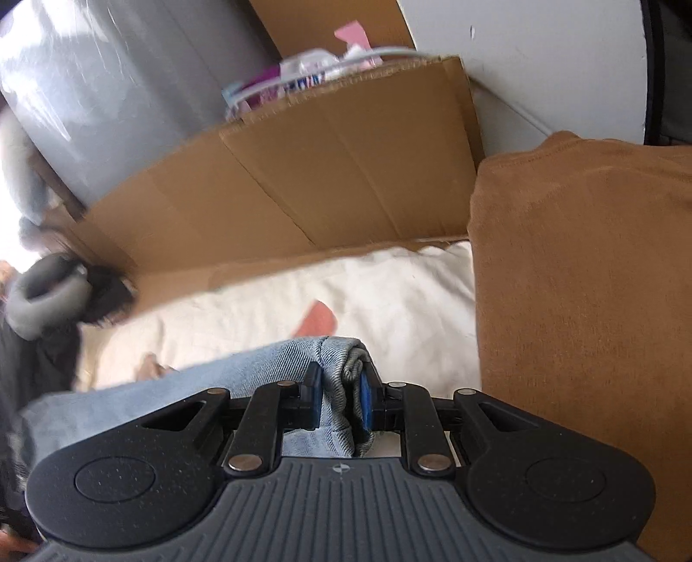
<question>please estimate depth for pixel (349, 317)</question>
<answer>33.6 centimetres</answer>
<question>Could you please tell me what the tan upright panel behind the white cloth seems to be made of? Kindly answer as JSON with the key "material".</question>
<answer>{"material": "cardboard"}</answer>
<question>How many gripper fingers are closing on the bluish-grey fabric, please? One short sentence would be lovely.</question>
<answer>Two gripper fingers are closing on the fabric.</answer>
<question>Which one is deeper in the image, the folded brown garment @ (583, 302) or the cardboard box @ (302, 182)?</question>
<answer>the cardboard box</answer>
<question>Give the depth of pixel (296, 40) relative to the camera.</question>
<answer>44.6 centimetres</answer>
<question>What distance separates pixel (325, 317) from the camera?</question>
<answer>35.0 centimetres</answer>
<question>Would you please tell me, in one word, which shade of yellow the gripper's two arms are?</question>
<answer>Black</answer>
